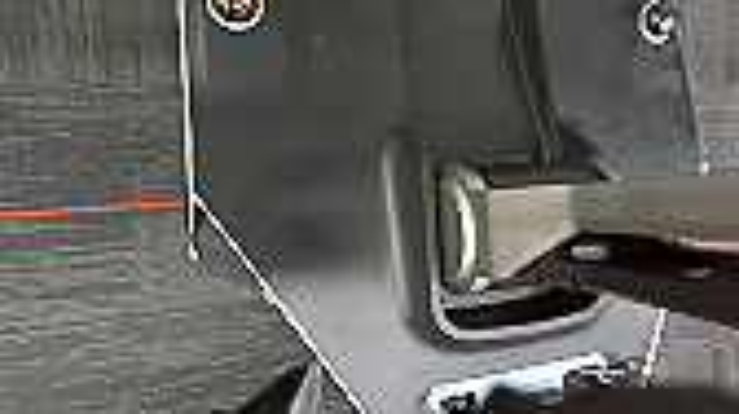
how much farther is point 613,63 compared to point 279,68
approximately 10.8 cm
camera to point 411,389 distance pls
approximately 40.2 cm
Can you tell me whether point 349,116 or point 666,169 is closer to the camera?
point 349,116
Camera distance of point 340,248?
approximately 40.0 cm
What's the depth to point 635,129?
approximately 50.9 cm
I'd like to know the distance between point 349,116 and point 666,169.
approximately 42.4 cm
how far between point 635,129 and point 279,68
approximately 45.4 cm
